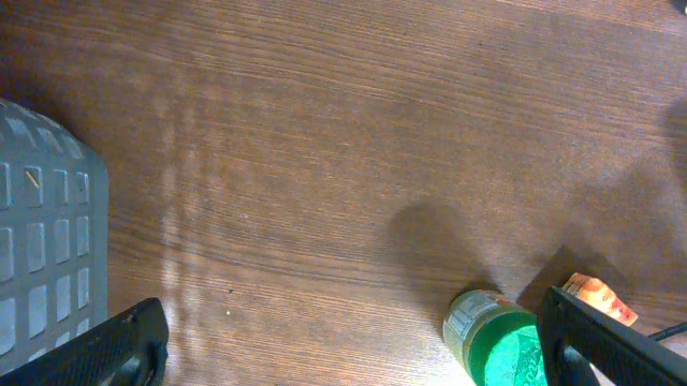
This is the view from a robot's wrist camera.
Of the green jar at [503, 345] and the surface at [525, 180], the one in front from the camera's view is the green jar at [503, 345].
The vector from the green jar at [503, 345] to the surface at [432, 46] has a length of 243 mm.
Of the two, the surface at [359, 256] and the surface at [74, 346], the one nearest the camera is the surface at [74, 346].
